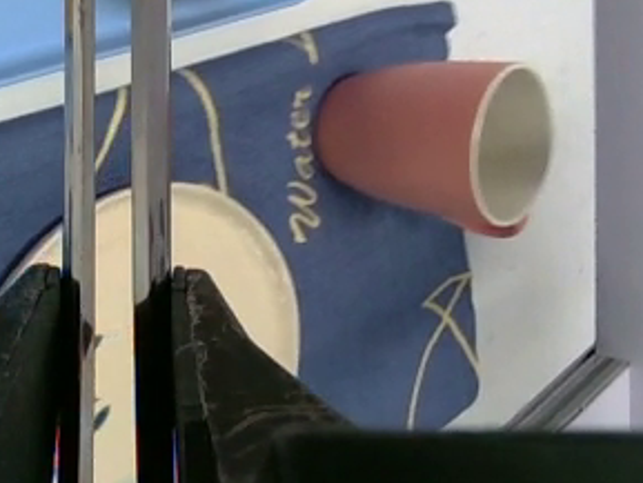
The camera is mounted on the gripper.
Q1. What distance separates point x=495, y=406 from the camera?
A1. 28.4 in

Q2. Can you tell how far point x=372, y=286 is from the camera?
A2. 21.7 in

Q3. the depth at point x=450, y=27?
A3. 22.3 in

